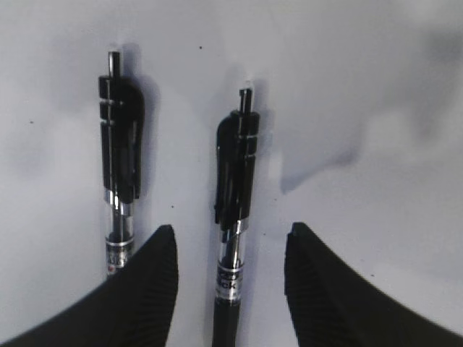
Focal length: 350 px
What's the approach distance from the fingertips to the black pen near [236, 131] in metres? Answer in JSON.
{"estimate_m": 0.026}
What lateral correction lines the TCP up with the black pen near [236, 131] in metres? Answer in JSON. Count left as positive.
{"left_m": -0.003}
